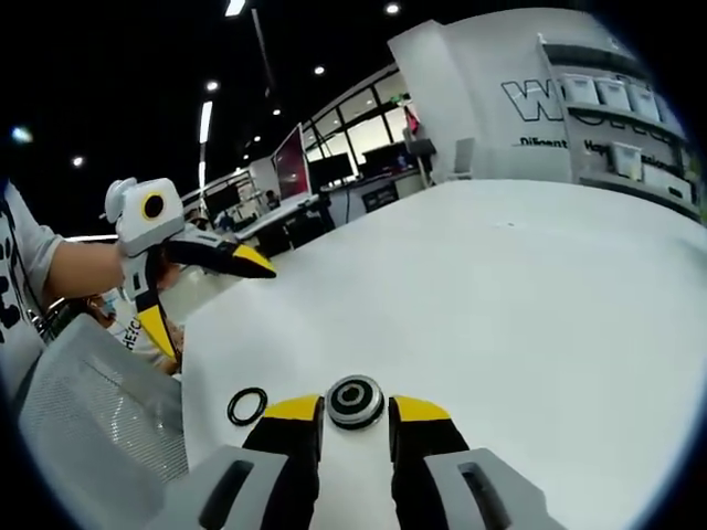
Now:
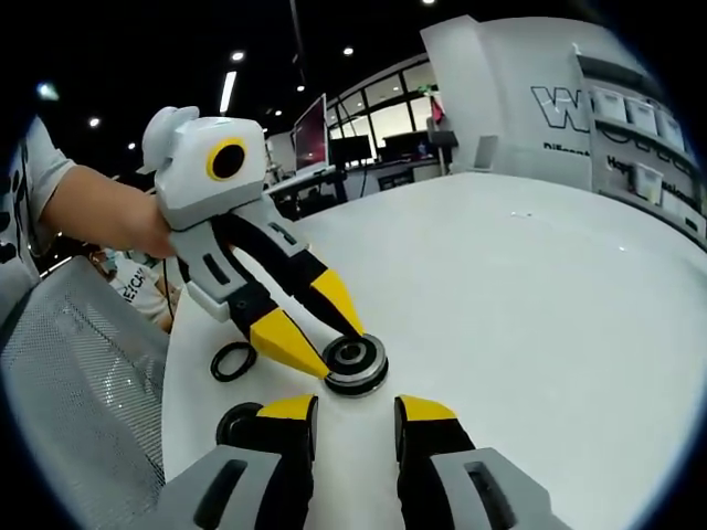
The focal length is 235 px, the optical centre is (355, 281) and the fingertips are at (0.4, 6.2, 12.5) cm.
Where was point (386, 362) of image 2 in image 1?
[382, 398]
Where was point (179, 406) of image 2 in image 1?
[201, 450]
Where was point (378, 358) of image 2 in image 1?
[375, 397]
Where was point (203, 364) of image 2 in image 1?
[220, 410]
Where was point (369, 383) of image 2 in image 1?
[369, 419]
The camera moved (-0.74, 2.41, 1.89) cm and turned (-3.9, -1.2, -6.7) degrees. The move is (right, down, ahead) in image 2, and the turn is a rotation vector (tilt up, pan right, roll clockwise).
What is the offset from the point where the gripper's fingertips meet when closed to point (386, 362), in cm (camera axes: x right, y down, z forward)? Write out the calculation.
In image 1: (382, 398)
Lens distortion: too large to triangulate
Depth by eye ≈ 13.9 cm
Right of the camera ≈ 1.9 cm
Down from the camera ≈ 5.0 cm
From the fingertips = (right, down, depth) - fingertips = (1.9, 5.0, 13.9) - (0.4, 6.2, 12.5) = (1.5, -1.2, 1.4) cm
Would closing now pinch that exact spot? maybe
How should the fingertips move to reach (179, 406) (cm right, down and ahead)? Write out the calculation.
In image 1: (201, 450)
Lens distortion: too large to triangulate
Depth by eye ≈ 13.5 cm
Right of the camera ≈ -14.8 cm
Down from the camera ≈ 10.5 cm
From the fingertips = (right, down, depth) - fingertips = (-14.8, 10.5, 13.5) - (0.4, 6.2, 12.5) = (-15.2, 4.3, 1.0) cm
Would closing now pinch that exact spot? no
